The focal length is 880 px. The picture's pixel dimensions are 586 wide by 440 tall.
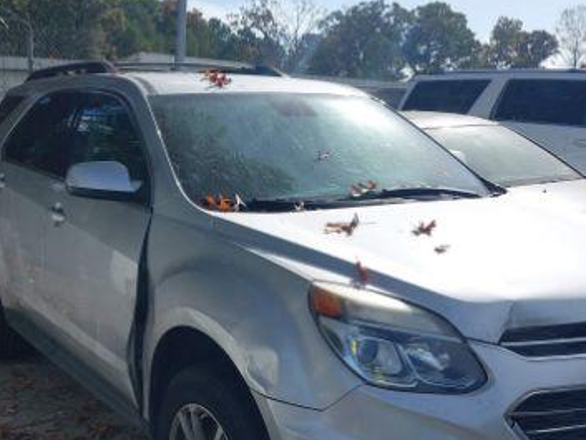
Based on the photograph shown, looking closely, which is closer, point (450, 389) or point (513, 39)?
point (450, 389)

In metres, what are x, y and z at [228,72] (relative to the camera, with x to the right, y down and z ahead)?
(-0.36, -0.81, 4.92)

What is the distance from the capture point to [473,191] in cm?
413

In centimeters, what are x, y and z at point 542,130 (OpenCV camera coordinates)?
(263, -94, 965)

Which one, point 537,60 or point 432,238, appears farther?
point 537,60

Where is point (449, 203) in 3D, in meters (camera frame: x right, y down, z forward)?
(0.66, -0.07, 3.84)

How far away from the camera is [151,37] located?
6461 centimetres

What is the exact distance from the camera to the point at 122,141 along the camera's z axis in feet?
13.5

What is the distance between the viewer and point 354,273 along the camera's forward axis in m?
2.86

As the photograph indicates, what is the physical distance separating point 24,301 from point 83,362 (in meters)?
0.88

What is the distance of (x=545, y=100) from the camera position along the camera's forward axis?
975 cm

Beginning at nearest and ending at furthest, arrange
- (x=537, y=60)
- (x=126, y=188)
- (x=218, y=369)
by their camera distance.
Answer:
(x=218, y=369), (x=126, y=188), (x=537, y=60)

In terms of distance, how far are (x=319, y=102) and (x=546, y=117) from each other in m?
5.84

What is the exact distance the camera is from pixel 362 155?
4.15 meters

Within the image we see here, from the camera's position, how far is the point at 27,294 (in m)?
4.80

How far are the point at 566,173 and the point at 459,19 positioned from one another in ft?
197

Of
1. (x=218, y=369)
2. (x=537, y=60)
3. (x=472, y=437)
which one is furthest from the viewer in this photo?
(x=537, y=60)

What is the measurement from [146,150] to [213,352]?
109cm

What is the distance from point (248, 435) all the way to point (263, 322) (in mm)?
375

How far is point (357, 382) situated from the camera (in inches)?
103

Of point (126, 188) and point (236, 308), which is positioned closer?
point (236, 308)

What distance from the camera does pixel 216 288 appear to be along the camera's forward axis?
309cm

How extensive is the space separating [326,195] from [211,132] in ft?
2.02
